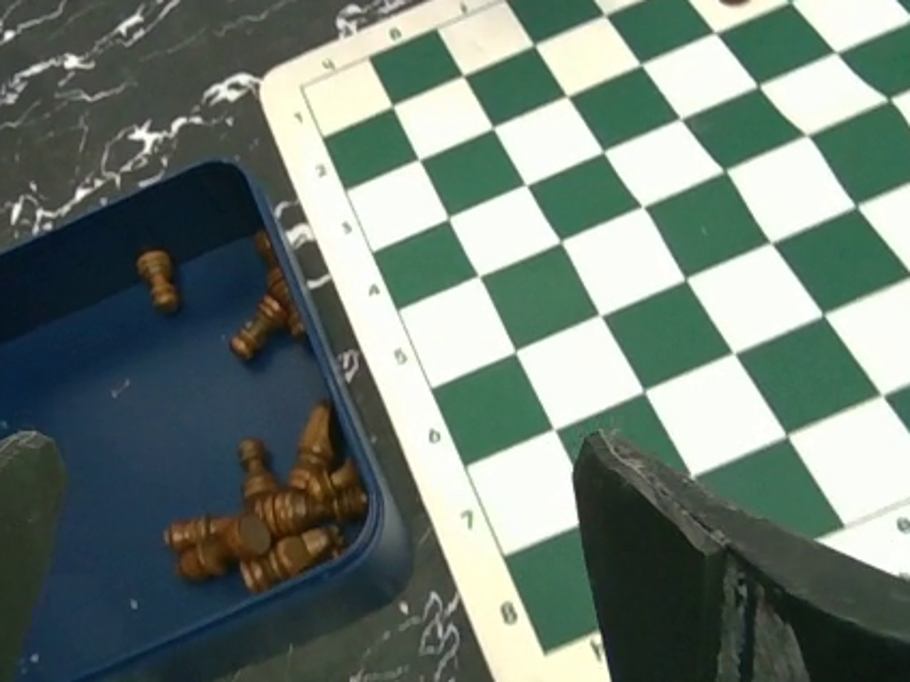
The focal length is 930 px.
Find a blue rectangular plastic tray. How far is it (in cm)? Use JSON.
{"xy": [26, 346], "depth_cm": 43.2}
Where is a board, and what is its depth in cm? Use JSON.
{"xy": [829, 232], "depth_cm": 36.6}
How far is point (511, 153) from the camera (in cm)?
42.0
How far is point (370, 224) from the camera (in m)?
0.42
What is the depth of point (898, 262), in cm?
35.4
